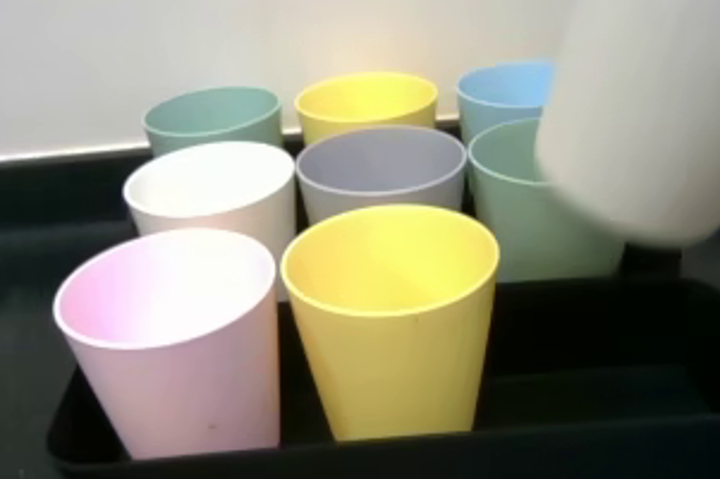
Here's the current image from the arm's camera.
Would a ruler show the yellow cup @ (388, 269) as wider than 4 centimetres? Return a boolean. True
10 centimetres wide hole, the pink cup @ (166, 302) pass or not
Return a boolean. True
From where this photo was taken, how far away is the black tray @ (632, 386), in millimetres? Around 328 millimetres.
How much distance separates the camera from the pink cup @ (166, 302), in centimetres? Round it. 29 centimetres from the camera.
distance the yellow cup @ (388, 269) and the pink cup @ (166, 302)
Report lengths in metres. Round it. Straight line: 0.09 metres.
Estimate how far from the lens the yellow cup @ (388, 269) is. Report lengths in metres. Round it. About 0.30 metres.
